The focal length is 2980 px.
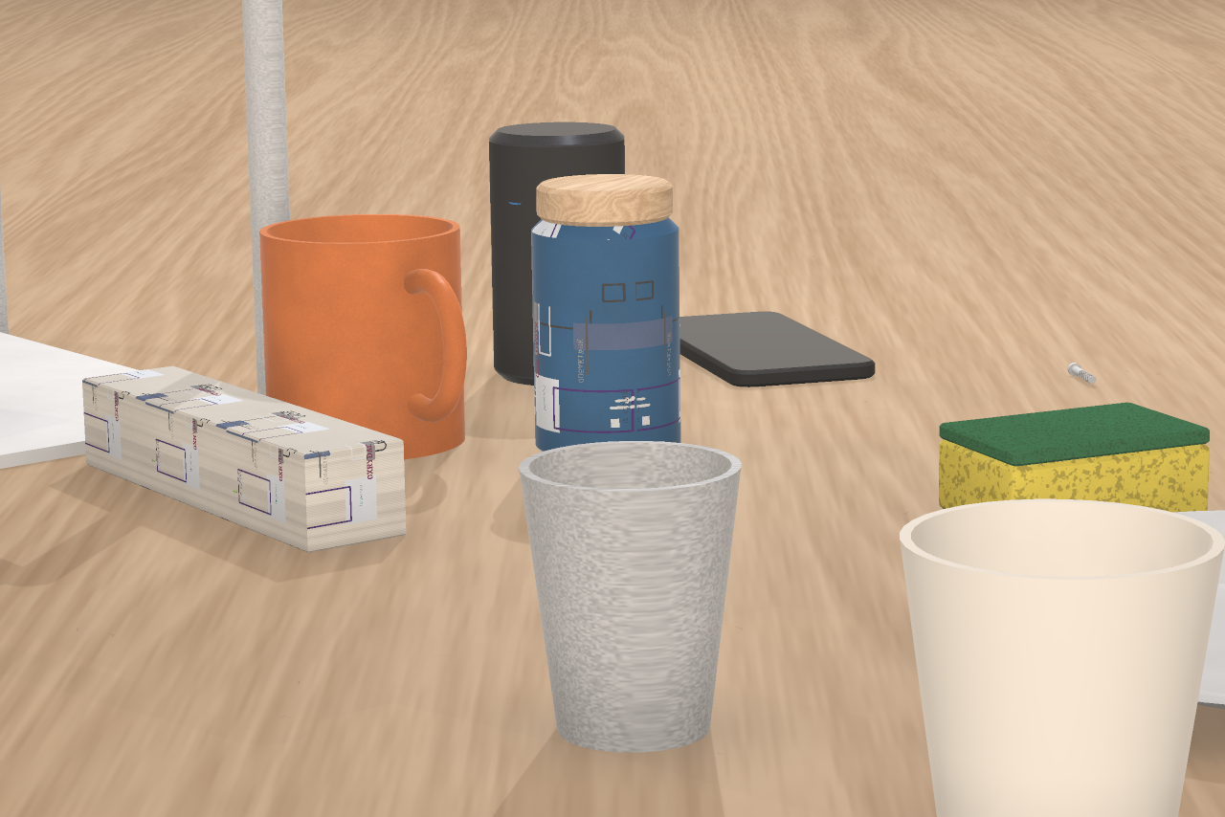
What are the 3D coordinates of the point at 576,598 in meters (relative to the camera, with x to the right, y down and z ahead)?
(-0.011, 0.057, 0.889)

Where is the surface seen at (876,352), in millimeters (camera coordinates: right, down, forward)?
(134, -29, 1518)

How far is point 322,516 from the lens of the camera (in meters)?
1.139

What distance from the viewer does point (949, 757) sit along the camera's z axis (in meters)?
0.770

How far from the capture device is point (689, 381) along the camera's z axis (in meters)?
1.452

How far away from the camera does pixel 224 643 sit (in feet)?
3.348

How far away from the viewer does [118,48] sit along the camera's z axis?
3335 millimetres

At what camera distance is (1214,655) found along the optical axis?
3.202 ft

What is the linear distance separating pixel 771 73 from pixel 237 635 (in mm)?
1986

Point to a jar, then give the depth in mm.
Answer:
[606, 311], 1249 mm

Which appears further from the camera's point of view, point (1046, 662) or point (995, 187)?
point (995, 187)

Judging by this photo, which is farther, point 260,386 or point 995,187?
point 995,187

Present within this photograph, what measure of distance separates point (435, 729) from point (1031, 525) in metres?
0.213

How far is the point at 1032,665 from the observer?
2.442ft

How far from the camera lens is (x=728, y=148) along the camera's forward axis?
235.7cm

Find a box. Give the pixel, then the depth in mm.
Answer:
[247, 457], 1168 mm

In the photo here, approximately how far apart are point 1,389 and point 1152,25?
2.259 m

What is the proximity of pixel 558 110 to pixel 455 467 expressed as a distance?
1.400m

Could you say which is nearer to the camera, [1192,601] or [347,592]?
[1192,601]
